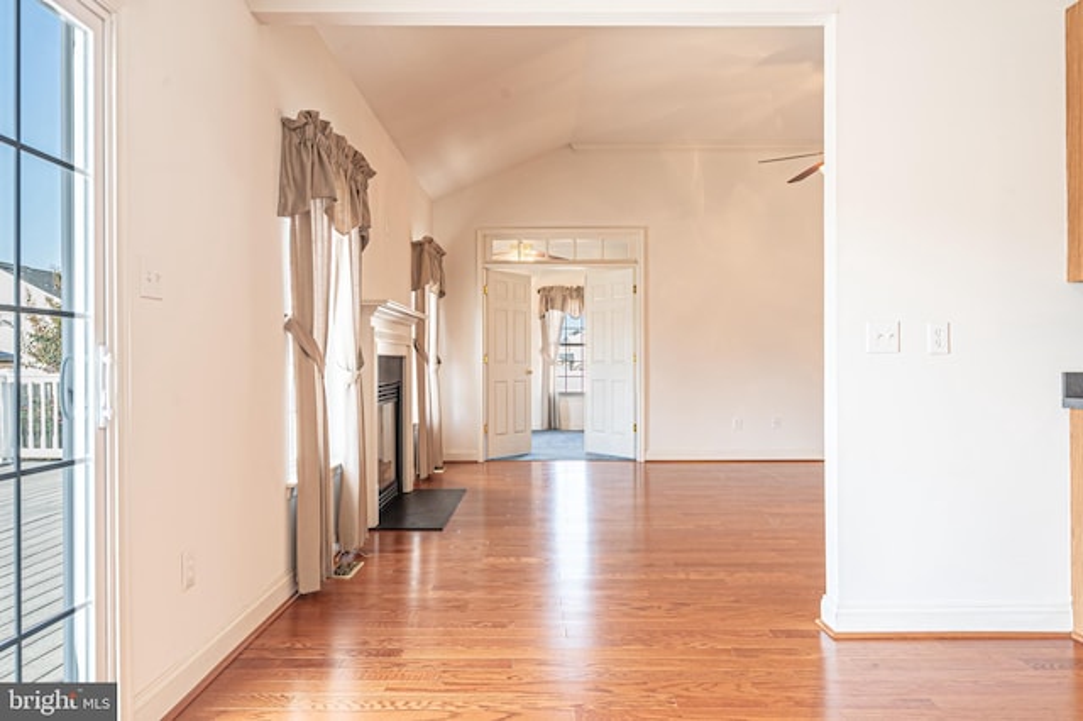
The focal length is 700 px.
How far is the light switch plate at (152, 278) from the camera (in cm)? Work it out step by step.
Edges: (151, 257), (151, 300)
Actual size ≈ 12.4 cm
Size in pixels = 300 - 257 = 43 px
Depth = focal length * actual size / size in pixels = 700 * 12.4 / 43 = 201.9 cm
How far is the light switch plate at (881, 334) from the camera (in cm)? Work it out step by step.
Edges: (865, 337), (900, 337)
Actual size ≈ 13.5 cm
Size in pixels = 900 - 865 = 35 px
Depth = focal length * actual size / size in pixels = 700 * 13.5 / 35 = 270.0 cm
